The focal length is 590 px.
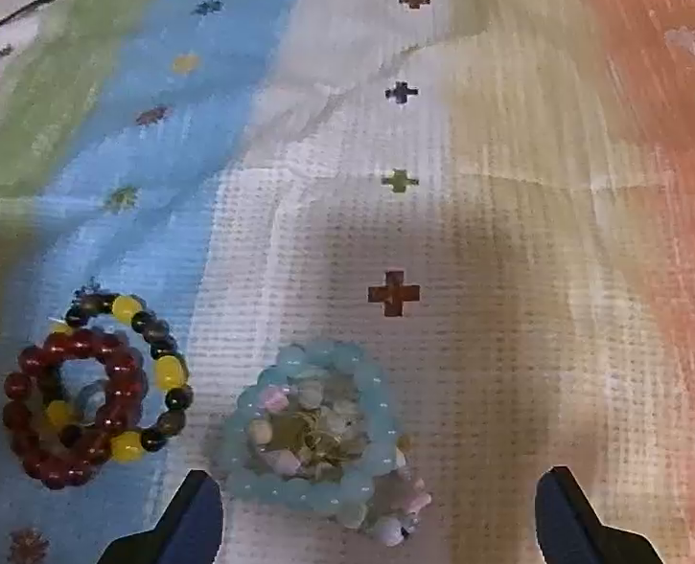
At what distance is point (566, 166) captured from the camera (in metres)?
0.254

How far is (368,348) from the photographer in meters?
0.221

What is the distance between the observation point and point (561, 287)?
0.730ft

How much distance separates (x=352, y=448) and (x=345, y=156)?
137mm

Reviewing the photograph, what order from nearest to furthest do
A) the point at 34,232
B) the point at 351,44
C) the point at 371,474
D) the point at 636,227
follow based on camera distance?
the point at 371,474 → the point at 636,227 → the point at 34,232 → the point at 351,44

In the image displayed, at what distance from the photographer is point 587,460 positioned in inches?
7.35

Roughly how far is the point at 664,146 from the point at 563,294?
0.108 meters

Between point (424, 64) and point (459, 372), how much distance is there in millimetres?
174

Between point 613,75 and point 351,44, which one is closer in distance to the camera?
point 613,75

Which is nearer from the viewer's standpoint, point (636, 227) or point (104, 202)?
point (636, 227)

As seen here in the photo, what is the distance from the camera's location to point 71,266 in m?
0.266

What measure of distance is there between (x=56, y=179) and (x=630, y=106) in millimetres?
312

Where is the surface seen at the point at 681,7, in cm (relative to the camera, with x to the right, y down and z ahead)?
(22.6, -19.9, 33.2)

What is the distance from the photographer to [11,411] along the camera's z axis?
0.224 metres

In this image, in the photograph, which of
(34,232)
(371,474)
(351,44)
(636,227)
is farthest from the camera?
(351,44)

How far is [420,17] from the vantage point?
340 millimetres

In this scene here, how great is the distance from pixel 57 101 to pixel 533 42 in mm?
297

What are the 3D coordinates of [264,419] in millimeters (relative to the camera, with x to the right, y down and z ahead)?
(-31, 50, 210)

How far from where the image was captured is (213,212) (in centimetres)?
26.7

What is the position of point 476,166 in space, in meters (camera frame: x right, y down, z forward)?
(0.058, -0.053, 0.259)

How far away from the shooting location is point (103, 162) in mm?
301

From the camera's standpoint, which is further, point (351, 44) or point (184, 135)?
point (351, 44)

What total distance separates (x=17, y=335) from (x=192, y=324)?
0.311 ft
